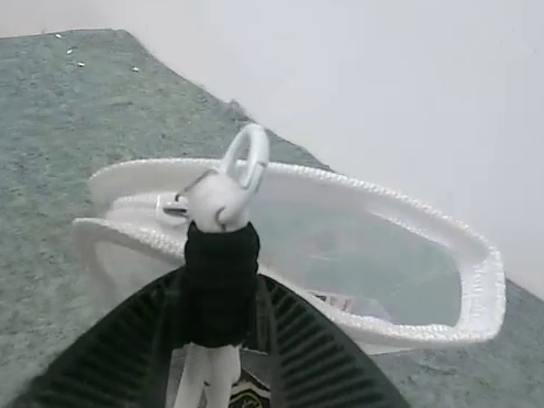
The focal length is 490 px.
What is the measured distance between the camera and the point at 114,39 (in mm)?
666

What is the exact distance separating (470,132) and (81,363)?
17.48 inches

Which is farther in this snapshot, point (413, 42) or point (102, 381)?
point (413, 42)

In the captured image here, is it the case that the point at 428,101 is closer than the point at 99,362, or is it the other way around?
the point at 99,362

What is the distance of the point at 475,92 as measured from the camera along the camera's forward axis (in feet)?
1.479

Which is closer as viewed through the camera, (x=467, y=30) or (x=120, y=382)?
(x=120, y=382)

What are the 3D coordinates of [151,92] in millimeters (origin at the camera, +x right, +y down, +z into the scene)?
(-145, -133, 583)

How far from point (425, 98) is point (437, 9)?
81 millimetres

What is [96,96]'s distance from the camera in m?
0.552

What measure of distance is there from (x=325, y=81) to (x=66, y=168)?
0.924 feet

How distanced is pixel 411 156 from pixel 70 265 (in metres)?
0.337

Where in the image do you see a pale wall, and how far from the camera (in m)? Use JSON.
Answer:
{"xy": [385, 29], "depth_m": 0.478}

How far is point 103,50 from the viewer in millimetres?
638

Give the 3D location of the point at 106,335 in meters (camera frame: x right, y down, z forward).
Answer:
(-0.033, 0.026, 0.099)

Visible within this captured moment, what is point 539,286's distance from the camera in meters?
0.473

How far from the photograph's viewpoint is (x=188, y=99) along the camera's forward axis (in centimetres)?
59.2

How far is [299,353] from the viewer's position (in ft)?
0.326

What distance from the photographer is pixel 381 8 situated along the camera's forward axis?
47.2cm
